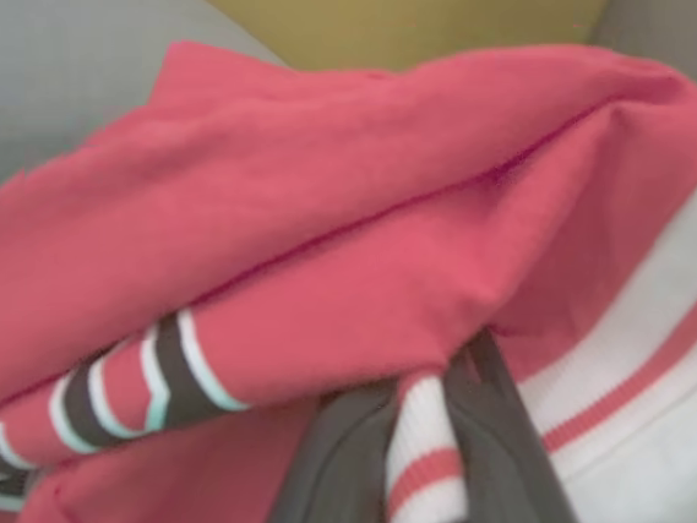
- farther one between the point at (549, 7) and the point at (82, 102): the point at (549, 7)
- the point at (76, 120) distance from lens: 0.45 m
- real distance the point at (495, 27) to the point at (31, 105): 0.44 m
- the point at (115, 21) range from camera: 0.56 m
- camera range to the point at (18, 162): 0.42 m
- the point at (82, 102) → the point at (549, 7) length: 0.50 m
